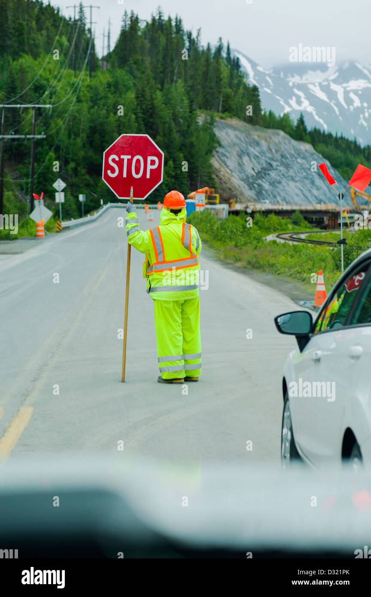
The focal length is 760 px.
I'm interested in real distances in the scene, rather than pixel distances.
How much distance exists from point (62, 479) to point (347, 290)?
6.25ft

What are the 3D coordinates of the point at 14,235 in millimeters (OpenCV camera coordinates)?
(-9169, -3394, 40719)

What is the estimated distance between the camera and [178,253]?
8078mm

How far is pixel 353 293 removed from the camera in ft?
12.9

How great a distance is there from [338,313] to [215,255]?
2942cm

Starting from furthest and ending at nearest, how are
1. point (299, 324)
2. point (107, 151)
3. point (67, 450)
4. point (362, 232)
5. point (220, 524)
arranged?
point (362, 232) → point (107, 151) → point (67, 450) → point (299, 324) → point (220, 524)

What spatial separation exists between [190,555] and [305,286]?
55.5 ft

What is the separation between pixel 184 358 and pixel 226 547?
5.26 metres

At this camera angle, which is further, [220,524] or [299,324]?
[299,324]

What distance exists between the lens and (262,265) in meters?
25.9

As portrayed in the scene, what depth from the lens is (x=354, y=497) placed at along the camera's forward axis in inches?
111

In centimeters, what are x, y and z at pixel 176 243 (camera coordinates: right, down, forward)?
(-9, -58, 806)

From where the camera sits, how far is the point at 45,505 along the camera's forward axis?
359 centimetres

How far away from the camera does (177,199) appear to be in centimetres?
805

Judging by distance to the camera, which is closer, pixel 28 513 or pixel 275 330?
pixel 28 513

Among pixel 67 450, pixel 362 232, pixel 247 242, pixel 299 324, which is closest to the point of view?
pixel 299 324

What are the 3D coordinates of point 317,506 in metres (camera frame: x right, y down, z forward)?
(0.55, 0.86, 3.14)

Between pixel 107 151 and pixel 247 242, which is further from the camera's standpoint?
pixel 247 242

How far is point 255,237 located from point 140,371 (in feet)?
88.3

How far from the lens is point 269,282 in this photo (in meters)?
21.3

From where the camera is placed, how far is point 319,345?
4.01 metres

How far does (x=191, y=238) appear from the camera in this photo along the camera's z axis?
26.4ft

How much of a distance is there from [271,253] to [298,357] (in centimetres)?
2422
